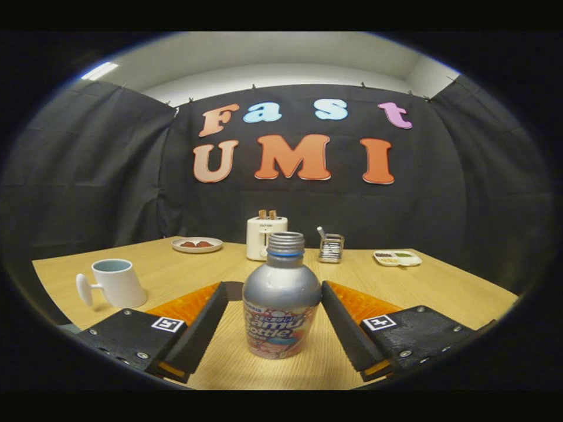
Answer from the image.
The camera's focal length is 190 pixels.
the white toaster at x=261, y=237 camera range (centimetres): 56.5
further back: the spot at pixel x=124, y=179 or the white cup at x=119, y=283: spot at pixel x=124, y=179
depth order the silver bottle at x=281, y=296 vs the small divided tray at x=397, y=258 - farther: small divided tray
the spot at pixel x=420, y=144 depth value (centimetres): 69.3
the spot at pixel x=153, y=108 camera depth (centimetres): 76.5
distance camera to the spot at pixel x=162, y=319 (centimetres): 6.8
